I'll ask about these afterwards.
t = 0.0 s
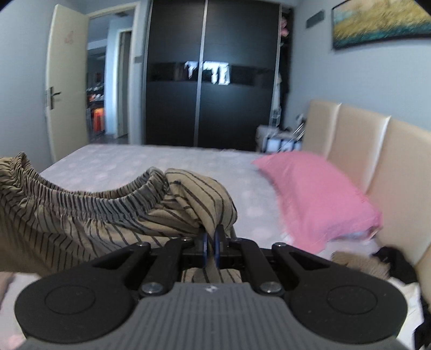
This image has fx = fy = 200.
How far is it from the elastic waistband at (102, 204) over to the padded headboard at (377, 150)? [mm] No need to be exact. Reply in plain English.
Going straight from the elastic waistband at (102, 204) to the padded headboard at (377, 150) covers 1026 mm.

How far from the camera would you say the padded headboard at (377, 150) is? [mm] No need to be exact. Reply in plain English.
The padded headboard at (377, 150) is at a depth of 698 mm.

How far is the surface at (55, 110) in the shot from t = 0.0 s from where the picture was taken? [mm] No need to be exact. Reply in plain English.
From the lens, the surface at (55, 110) in the shot from t = 0.0 s is about 1693 mm away.

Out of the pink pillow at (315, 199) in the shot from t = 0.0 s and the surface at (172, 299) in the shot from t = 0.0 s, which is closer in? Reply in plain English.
From the camera's viewpoint, the closer of the pink pillow at (315, 199) in the shot from t = 0.0 s and the surface at (172, 299) in the shot from t = 0.0 s is the surface at (172, 299) in the shot from t = 0.0 s.

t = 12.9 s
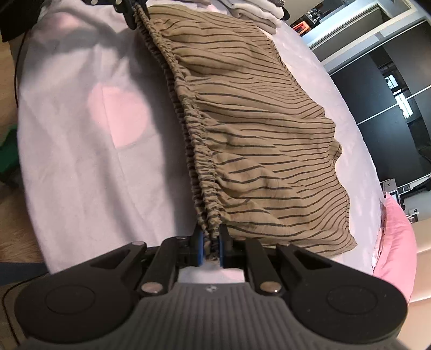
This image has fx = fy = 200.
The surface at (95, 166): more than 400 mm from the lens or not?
no

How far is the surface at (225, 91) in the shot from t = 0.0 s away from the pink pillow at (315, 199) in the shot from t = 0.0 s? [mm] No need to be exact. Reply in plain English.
The actual distance between the surface at (225, 91) in the shot from t = 0.0 s and the pink pillow at (315, 199) in the shot from t = 0.0 s is close to 2012 mm.

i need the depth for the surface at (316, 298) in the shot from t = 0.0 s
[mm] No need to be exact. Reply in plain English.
Measured from the camera, the surface at (316, 298) in the shot from t = 0.0 s is 47 mm away.

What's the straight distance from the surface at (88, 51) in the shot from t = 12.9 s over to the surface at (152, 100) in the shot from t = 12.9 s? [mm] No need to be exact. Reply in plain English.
From the surface at (88, 51) in the shot from t = 12.9 s to the surface at (152, 100) in the shot from t = 12.9 s it is 116 mm.

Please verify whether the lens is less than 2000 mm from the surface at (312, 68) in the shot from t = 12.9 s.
yes

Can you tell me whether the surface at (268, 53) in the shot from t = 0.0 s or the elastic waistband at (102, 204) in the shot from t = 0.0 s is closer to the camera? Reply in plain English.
The nearer to the camera, of the surface at (268, 53) in the shot from t = 0.0 s and the elastic waistband at (102, 204) in the shot from t = 0.0 s, is the elastic waistband at (102, 204) in the shot from t = 0.0 s.

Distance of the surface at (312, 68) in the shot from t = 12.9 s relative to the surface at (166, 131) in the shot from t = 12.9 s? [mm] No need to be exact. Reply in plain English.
distance from the surface at (166, 131) in the shot from t = 12.9 s to the surface at (312, 68) in the shot from t = 12.9 s is roughly 1044 mm

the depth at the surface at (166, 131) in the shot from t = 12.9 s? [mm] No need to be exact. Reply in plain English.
Along the camera's viewing axis, the surface at (166, 131) in the shot from t = 12.9 s is 208 mm out.

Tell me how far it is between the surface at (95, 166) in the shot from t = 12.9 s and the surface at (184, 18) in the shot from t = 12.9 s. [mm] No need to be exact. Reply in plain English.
The surface at (95, 166) in the shot from t = 12.9 s and the surface at (184, 18) in the shot from t = 12.9 s are 242 mm apart.

